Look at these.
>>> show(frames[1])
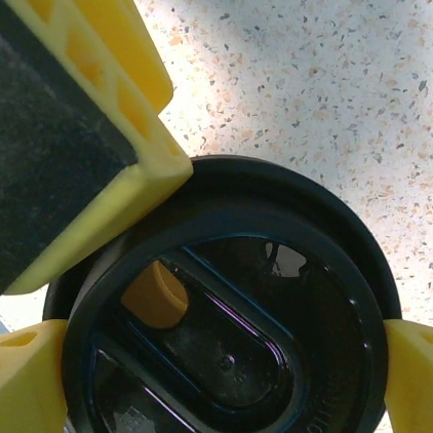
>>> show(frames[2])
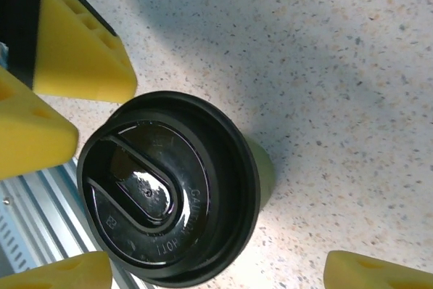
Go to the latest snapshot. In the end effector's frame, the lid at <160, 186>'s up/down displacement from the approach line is 1 cm up.
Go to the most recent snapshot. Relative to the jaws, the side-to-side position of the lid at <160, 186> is 2 cm left.
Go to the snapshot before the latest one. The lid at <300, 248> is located 3 cm from the end effector's fingertips.
